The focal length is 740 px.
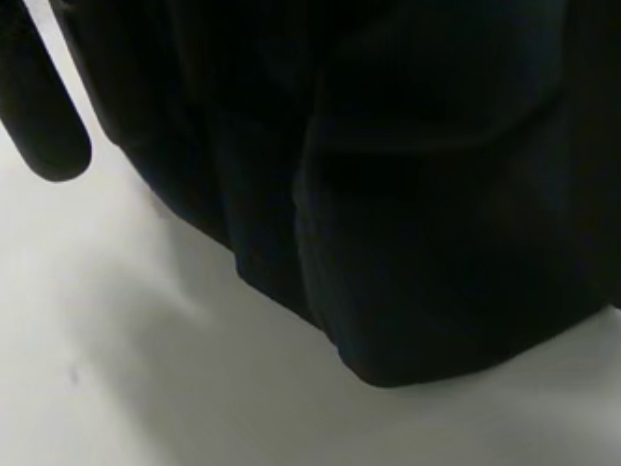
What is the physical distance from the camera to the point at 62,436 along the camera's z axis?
18.0 centimetres

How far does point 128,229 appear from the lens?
241mm

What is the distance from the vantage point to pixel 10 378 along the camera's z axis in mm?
209

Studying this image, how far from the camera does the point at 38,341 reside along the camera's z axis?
0.708 ft

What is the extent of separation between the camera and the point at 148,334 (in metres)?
0.197

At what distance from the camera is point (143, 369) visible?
0.187 metres

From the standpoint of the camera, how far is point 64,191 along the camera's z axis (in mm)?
284

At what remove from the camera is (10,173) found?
32.6 cm
